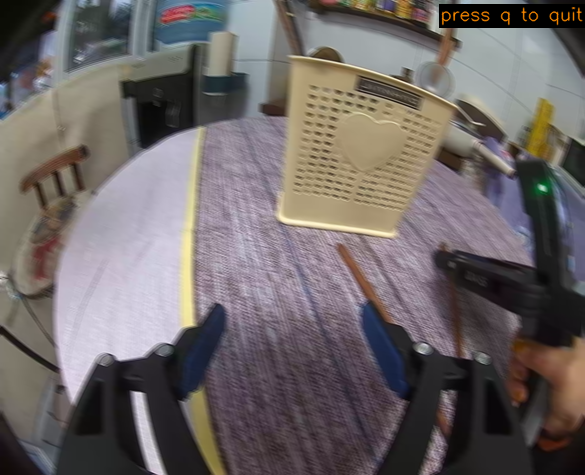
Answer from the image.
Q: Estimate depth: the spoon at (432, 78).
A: 0.133 m.
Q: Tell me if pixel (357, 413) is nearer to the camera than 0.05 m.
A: No.
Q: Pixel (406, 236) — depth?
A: 0.232 m.
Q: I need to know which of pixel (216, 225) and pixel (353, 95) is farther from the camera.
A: Pixel (216, 225).
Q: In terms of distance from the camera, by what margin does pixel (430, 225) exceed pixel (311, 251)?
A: 0.061 m.
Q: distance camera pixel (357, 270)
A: 0.181 m.
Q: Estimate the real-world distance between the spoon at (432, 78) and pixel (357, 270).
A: 0.196 m.
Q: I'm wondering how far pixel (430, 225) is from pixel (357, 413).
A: 0.246 m.
